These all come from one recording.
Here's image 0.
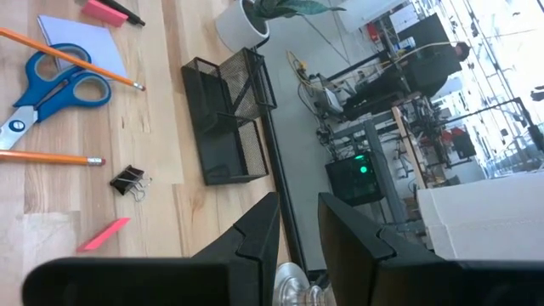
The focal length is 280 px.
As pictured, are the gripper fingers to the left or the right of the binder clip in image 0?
right

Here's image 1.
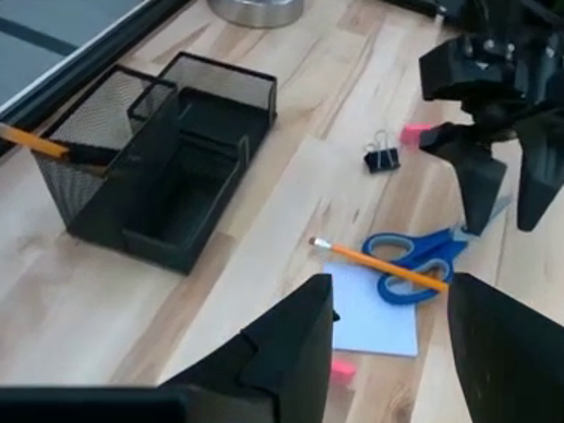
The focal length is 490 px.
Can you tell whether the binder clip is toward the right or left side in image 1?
right

